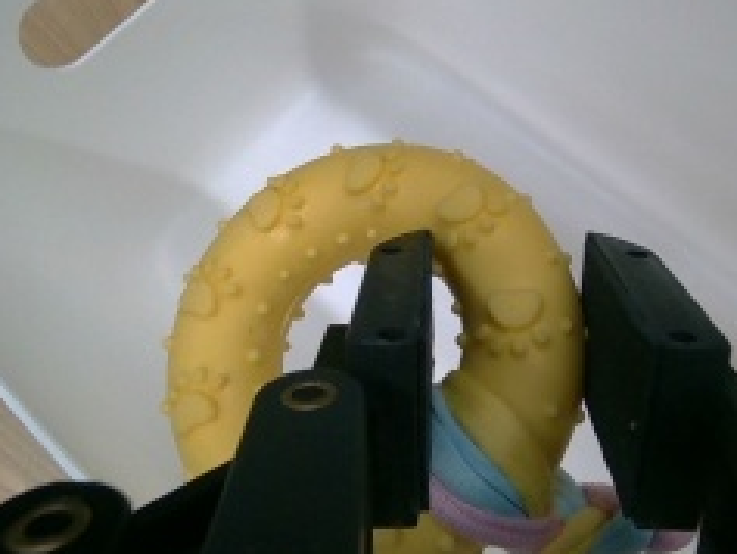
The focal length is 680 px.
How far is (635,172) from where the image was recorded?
0.838 ft

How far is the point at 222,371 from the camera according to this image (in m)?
0.105

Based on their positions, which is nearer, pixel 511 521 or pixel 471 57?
pixel 511 521

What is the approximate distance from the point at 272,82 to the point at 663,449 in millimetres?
253

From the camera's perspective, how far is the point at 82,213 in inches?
9.95

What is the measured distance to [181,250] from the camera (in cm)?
29.0

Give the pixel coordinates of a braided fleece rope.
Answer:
(527, 493)

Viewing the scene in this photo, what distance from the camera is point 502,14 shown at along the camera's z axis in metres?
0.250

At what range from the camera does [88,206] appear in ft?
0.838

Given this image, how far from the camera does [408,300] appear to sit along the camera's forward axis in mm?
83

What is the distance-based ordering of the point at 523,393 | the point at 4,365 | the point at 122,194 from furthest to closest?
the point at 122,194 → the point at 4,365 → the point at 523,393

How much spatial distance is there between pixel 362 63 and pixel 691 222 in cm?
15.7

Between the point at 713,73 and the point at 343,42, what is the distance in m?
0.162

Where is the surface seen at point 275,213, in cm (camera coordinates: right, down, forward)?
(-1.4, -1.0, 10.8)

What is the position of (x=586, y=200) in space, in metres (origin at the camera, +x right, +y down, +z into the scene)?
(0.089, -0.031, 0.267)

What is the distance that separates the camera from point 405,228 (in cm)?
10.7

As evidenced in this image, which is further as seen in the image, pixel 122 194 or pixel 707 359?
pixel 122 194

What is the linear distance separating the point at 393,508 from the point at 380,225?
0.045 metres
